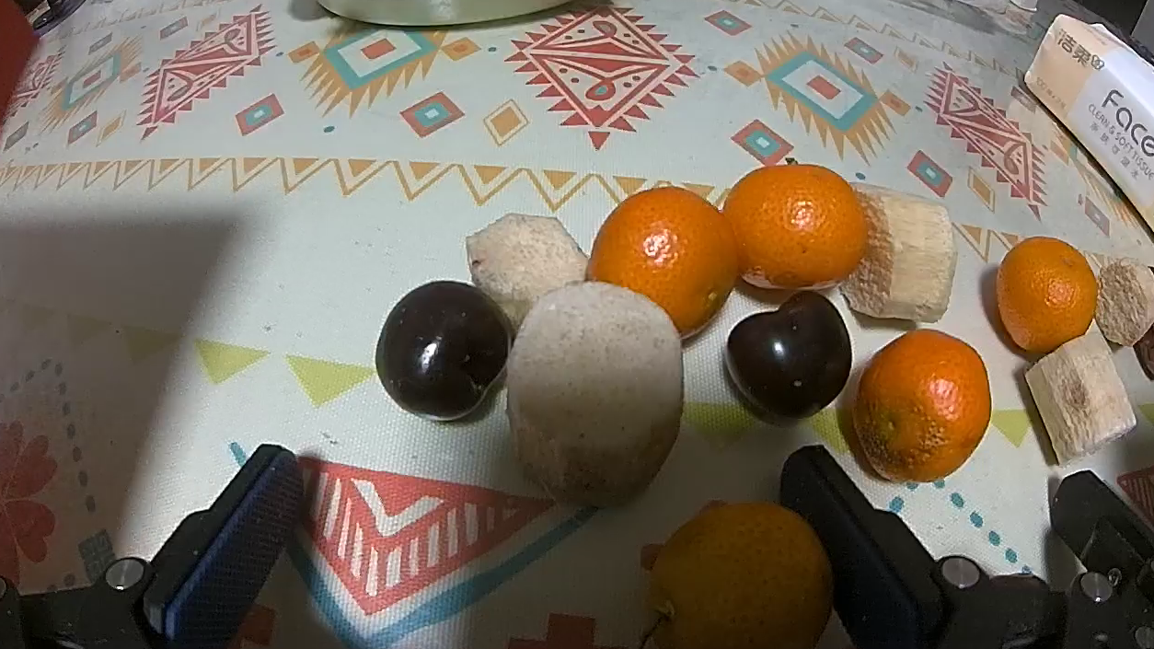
If a laser pointer's dot moved from the yellow-orange citrus fruit located at (923, 402) to the dark glossy plum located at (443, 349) on a screen displaying this picture, would it travel right or left?
=> left
If the yellow-orange citrus fruit located at (923, 402) and the dark glossy plum were accidentally swapped, on which side of the dark glossy plum would the yellow-orange citrus fruit located at (923, 402) then be, left or right?
=> left
